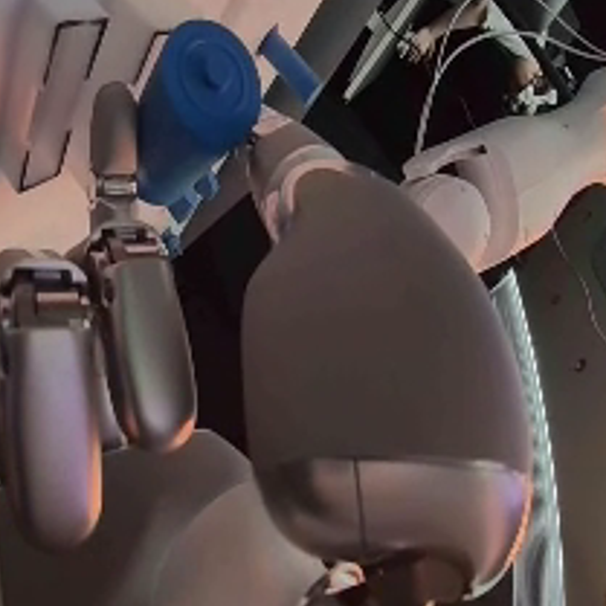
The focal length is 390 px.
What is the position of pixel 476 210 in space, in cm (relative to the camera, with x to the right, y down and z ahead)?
(16.1, -6.1, 34.4)

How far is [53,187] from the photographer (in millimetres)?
137

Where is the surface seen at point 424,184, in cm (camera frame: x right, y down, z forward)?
(11.7, -8.4, 35.9)

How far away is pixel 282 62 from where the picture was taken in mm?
214

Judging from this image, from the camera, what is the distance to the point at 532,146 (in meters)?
0.364

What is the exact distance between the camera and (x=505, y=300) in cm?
307.1

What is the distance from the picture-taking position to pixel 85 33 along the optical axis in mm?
79

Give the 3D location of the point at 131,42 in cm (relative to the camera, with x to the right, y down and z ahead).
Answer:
(-4.8, -6.1, 9.5)

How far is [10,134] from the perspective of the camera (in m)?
0.088

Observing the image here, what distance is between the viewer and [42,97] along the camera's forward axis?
3.21 inches

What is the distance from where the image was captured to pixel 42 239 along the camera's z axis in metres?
0.155

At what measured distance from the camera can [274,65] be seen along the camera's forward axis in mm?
217

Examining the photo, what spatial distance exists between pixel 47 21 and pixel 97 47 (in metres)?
0.019

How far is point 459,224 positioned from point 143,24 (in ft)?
1.006

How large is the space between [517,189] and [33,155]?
0.398 metres
